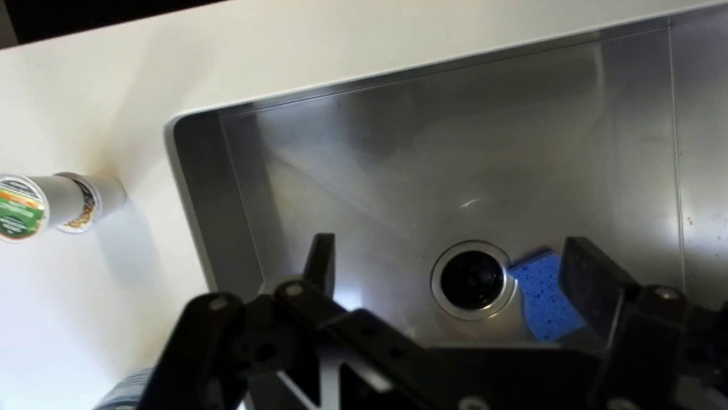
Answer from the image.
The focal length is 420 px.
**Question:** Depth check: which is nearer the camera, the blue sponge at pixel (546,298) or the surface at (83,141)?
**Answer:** surface at (83,141)

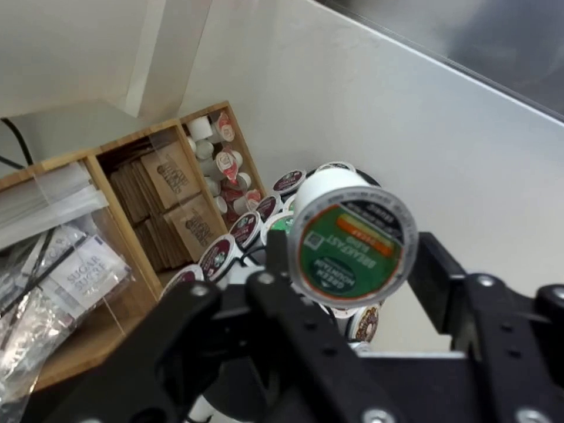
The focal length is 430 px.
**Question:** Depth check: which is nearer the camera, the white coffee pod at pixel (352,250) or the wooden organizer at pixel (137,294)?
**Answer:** white coffee pod

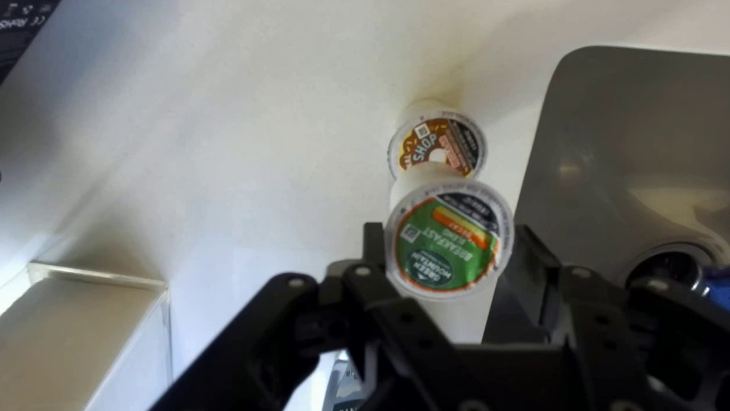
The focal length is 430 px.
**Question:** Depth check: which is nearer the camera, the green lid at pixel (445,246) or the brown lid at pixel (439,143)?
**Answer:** green lid

